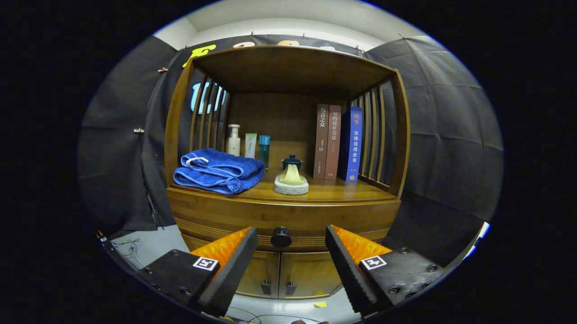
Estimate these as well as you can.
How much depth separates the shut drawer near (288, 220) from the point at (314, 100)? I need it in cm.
about 30.9 cm
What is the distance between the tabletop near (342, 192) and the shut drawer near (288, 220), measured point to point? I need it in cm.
about 14.4 cm
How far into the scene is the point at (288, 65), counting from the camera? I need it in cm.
about 31.3 cm
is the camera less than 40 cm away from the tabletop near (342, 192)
yep
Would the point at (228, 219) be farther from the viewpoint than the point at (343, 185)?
nope
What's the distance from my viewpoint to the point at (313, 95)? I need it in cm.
about 54.8 cm
